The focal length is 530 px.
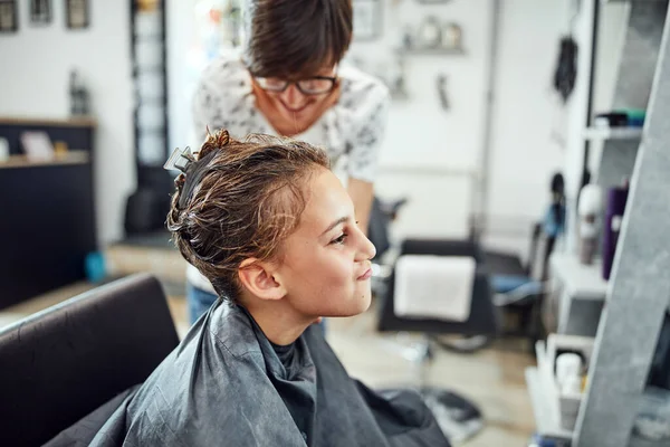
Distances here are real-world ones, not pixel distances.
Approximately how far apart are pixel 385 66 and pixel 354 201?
303 centimetres

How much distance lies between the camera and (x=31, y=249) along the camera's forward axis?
3607 mm

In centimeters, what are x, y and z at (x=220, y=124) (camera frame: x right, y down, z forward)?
(-25, -22, 116)

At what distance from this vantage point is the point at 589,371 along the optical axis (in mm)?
1368

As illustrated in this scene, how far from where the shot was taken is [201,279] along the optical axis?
120 centimetres

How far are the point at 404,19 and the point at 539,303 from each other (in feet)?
7.38

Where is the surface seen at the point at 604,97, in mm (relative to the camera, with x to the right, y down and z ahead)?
(950, -443, 1876)

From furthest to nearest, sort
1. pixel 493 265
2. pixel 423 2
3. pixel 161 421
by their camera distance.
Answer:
1. pixel 423 2
2. pixel 493 265
3. pixel 161 421

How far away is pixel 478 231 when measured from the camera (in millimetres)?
3990

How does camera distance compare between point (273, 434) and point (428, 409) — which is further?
point (428, 409)

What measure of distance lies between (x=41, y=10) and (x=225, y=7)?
1.70m

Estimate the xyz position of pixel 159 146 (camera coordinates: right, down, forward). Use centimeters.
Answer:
(-145, -63, 440)

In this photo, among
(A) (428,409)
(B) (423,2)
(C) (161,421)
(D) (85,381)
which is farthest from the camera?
(B) (423,2)

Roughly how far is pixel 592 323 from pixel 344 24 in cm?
122

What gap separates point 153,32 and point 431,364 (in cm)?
333

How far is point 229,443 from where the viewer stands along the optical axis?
2.32 feet

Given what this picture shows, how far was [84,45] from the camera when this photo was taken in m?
4.40

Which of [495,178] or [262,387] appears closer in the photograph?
[262,387]

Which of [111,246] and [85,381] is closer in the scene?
[85,381]

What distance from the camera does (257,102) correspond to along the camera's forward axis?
115 centimetres

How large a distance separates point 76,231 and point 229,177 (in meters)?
3.81

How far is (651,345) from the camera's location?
1207mm

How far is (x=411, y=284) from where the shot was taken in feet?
7.47
